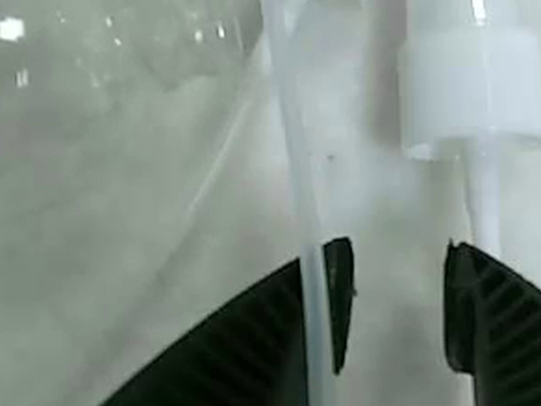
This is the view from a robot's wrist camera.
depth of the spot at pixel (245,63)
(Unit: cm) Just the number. 14.2
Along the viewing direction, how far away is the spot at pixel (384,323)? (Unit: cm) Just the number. 13.5
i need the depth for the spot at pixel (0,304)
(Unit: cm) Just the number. 15.3
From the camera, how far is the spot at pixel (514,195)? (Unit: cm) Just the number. 12.9
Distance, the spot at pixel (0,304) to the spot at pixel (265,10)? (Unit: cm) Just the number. 6.8
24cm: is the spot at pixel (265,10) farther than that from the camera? no
